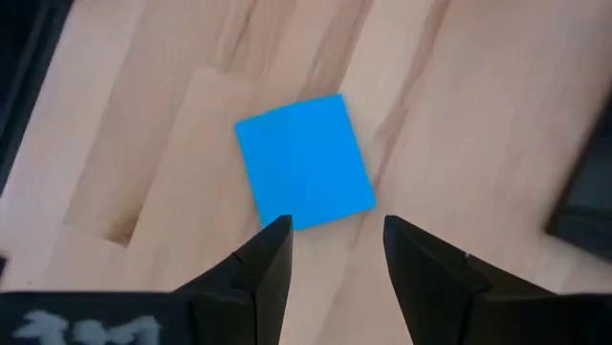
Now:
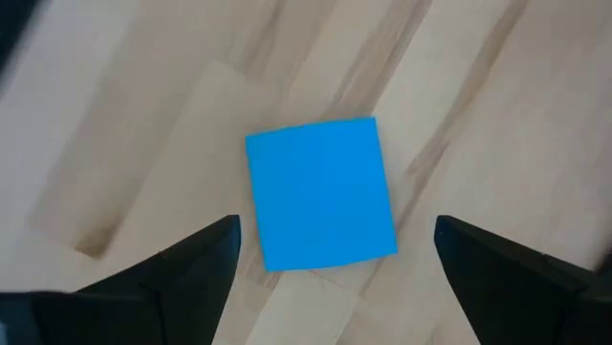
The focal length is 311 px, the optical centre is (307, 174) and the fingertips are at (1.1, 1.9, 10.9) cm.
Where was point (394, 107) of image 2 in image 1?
[357, 84]
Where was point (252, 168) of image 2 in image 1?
[243, 149]
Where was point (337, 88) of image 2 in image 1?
[306, 73]
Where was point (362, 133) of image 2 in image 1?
[333, 110]
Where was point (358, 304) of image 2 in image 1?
[349, 258]
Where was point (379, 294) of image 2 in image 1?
[365, 247]
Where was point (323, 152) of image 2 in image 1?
[301, 128]
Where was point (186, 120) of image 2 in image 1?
[183, 118]
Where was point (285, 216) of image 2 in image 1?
[276, 186]
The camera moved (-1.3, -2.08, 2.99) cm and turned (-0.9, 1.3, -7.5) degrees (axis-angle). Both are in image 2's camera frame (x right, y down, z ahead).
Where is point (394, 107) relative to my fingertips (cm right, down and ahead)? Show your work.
Same point in image 1: (357, 84)
Lens distortion: small
Corrected for the turn = (357, 84) rotated by (0.9, -1.3, 7.5) degrees = (362, 86)
Disparity in x = 362 − 394 = -32 px
Pixels from centre = 362 − 307 = 55 px
Depth = (focal length × move right − pixels from centre × move ahead) ÷ disparity = (311 × (-1.3) − 55 × 2.99) ÷ (-32) = (-404.3 − 164.45) ÷ (-32) = -568.75 ÷ (-32) = 17.8 cm
Right of the camera = (x − centre x) × depth ÷ focal length = (394 − 307) × 17.8 ÷ 311 = 5.0 cm
Down from the camera = (y − centre y) × depth ÷ focal length = (107 − 174) × 17.8 ÷ 311 = -3.8 cm
Offset = (right, down, depth) − fingertips = (5.0, -3.8, 17.8) − (1.1, 1.9, 10.9) = (3.9, -5.7, 6.9) cm
Would the fingertips close on that exact spot? no
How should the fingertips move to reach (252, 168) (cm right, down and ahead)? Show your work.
Same point in image 1: (243, 149)
Lens distortion: small
Corrected for the turn = (243, 149) rotated by (0.9, -1.3, 7.5) degrees = (240, 135)
Disparity in y = 135 − 168 = -33 px
Pixels from centre = 135 − 174 = -39 px
Depth = (focal length × move down − pixels from centre × move ahead) ÷ disparity = (311 × (-2.08) − (-39) × 2.99) ÷ (-33) = (-646.88 − (-116.61)) ÷ (-33) = -530.27 ÷ (-33) = 16.1 cm
Right of the camera = (x − centre x) × depth ÷ focal length = (252 − 307) × 16.1 ÷ 311 = -2.8 cm
Down from the camera = (y − centre y) × depth ÷ focal length = (168 − 174) × 16.1 ÷ 311 = -0.3 cm
Offset = (right, down, depth) − fingertips = (-2.8, -0.3, 16.1) − (1.1, 1.9, 10.9) = (-3.9, -2.2, 5.2) cm
Would the fingertips close on that exact spot? no
